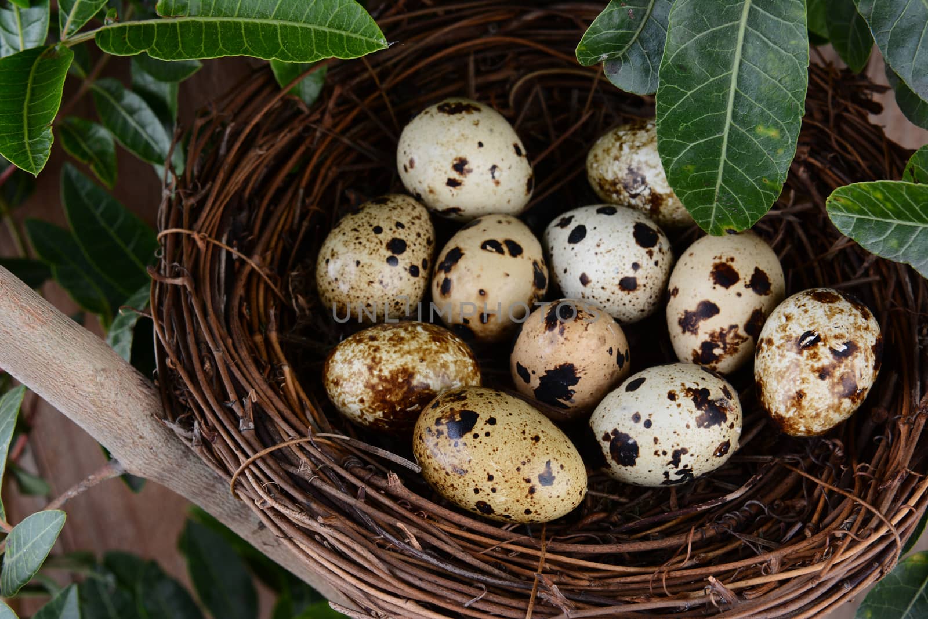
Operator: width of the glossy green leaf at (108,232)? In centimeters, please.
Robot: 1.4
Operator: Before I do anything, I need to know how wide the speckled quail egg at (499,456) is. In centimeters, please.
Robot: 2.1
Operator: Can you tell me which is farther away, the glossy green leaf at (108,232) or the speckled quail egg at (499,456)?
Robot: glossy green leaf
Operator: what is distance between the glossy green leaf at (108,232) and the speckled quail egg at (499,456)
In centimeters, please.
Robot: 11.1
Operator: The speckled quail egg at (499,456) length? In centimeters, please.
Robot: 3.2
